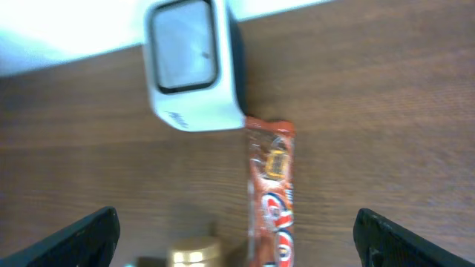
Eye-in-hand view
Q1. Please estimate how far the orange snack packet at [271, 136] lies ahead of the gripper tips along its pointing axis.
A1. 147 millimeters.

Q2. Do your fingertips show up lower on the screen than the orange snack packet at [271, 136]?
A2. Yes.

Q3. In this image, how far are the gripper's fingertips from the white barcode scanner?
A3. 179 millimeters.

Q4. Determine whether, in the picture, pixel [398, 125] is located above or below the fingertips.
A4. Above.

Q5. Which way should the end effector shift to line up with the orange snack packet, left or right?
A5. Right.

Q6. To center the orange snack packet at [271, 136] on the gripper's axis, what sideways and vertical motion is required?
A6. 35 millimeters right; 32 millimeters down.

